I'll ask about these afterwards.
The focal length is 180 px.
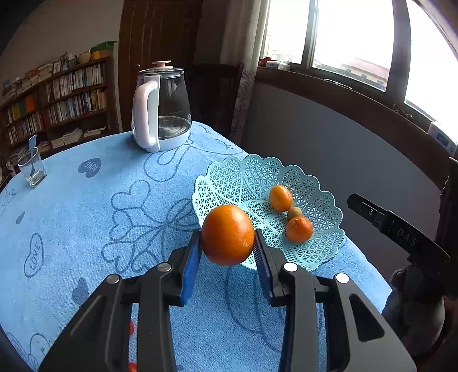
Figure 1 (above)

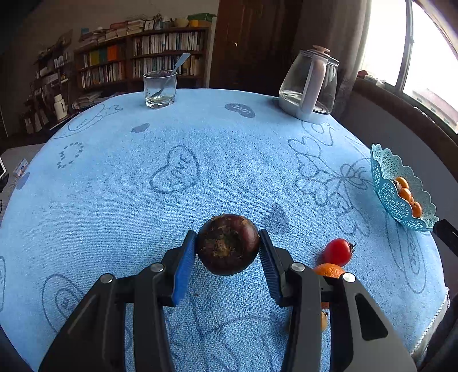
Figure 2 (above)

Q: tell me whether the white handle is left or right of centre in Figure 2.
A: right
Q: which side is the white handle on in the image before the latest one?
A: left
